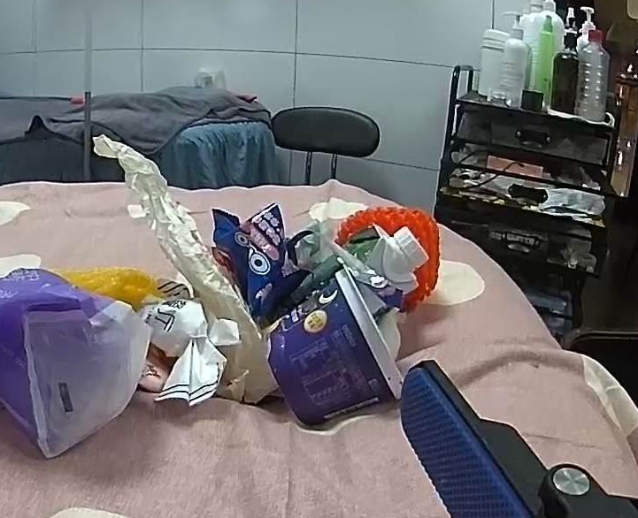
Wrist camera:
How far is it from the purple cup at [328, 361] over to the blue snack packet at [253, 241]?
Answer:
About 100 millimetres
Would you say the purple cup at [328, 361] lies more than 200 millimetres from where the camera is? Answer yes or no.
Answer:
Yes
closest to cam between the grey massage bed at [76, 135] and the blue snack packet at [253, 241]?
Answer:
The blue snack packet
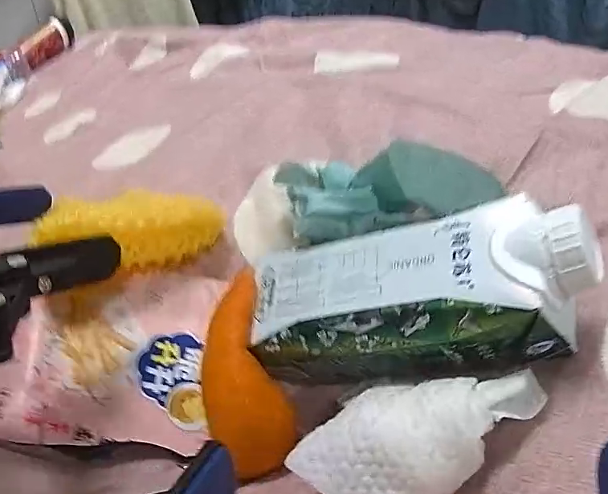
How far is it from the paper towel at [400, 445] over to the teal cloth at [342, 194]?
Answer:
About 94 millimetres
Would you say the paper towel at [400, 445] lies more than 97 millimetres from where the camera is? Answer yes or no.
Answer:
Yes
closest to cam between the snack bag at [103, 371] and the carton at [407, 300]?
Answer:
The carton
